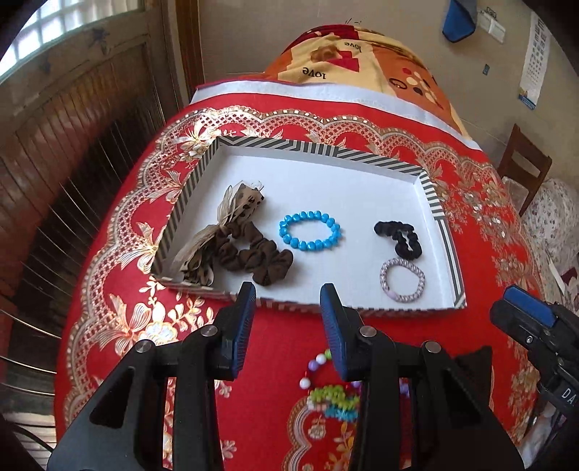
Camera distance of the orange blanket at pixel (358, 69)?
0.386 meters
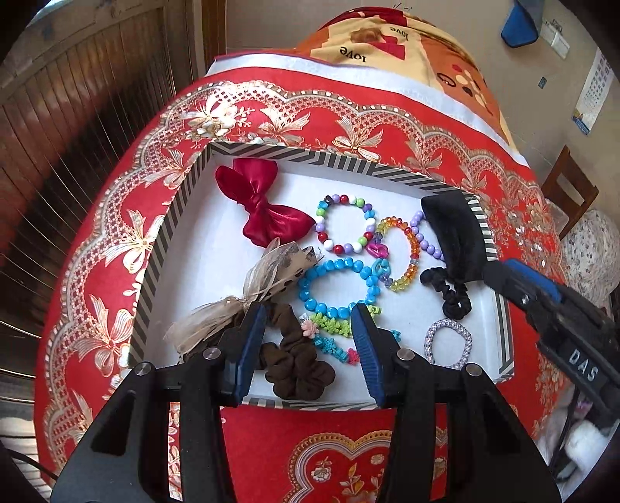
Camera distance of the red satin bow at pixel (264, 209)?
0.207 meters
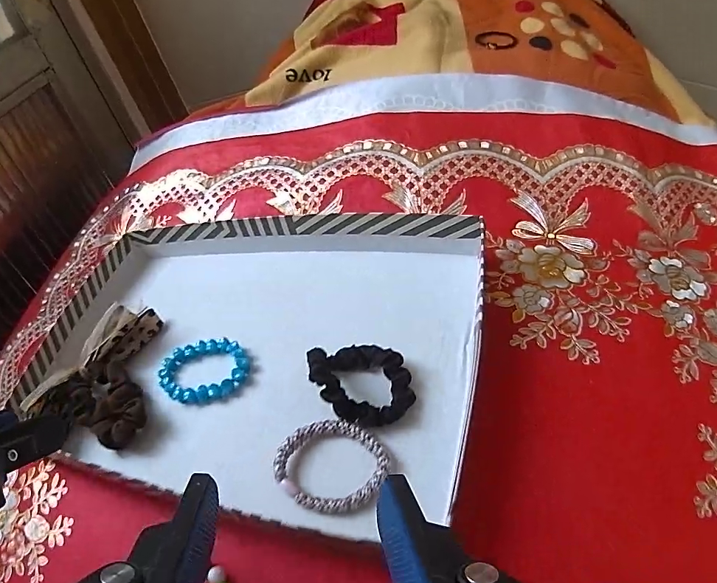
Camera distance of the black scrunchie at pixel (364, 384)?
0.269 meters
